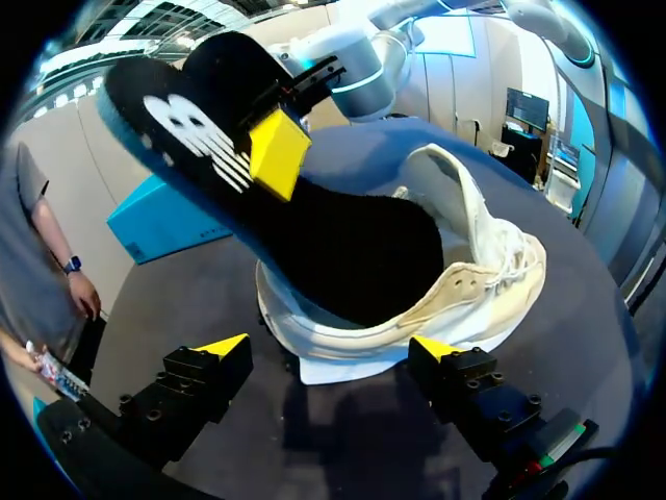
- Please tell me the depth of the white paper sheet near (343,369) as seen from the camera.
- Roughly 16.3cm.
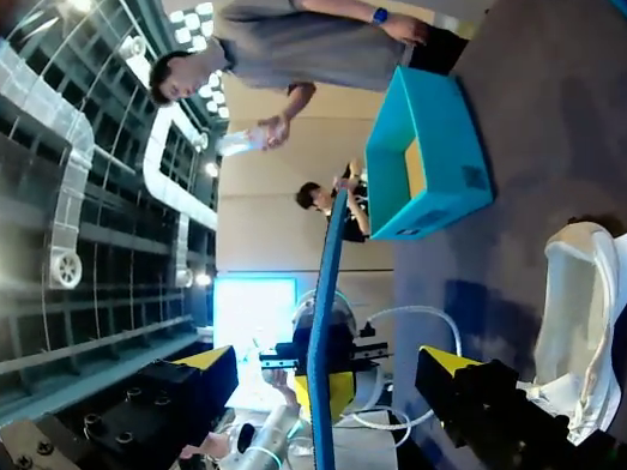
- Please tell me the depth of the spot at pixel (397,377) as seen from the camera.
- Roughly 79.7cm.
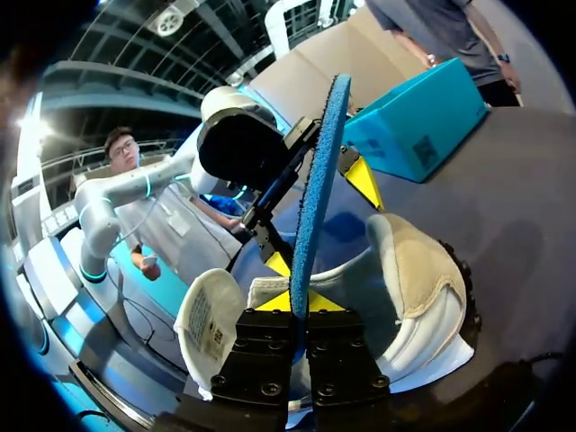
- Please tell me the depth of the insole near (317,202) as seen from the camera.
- Roughly 7.5cm.
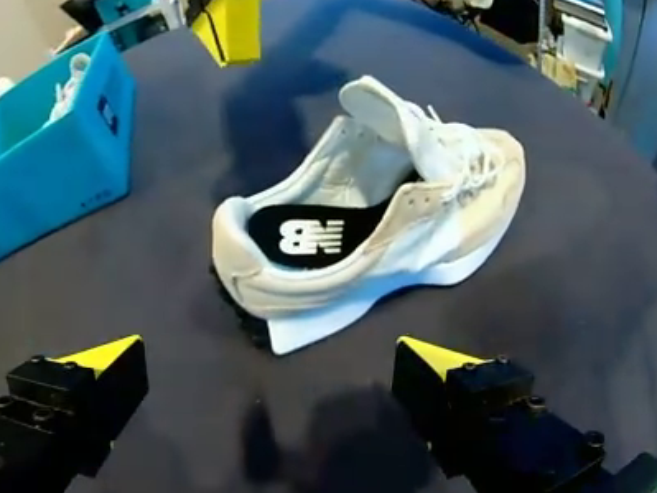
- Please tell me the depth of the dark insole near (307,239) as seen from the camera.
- Roughly 23.2cm.
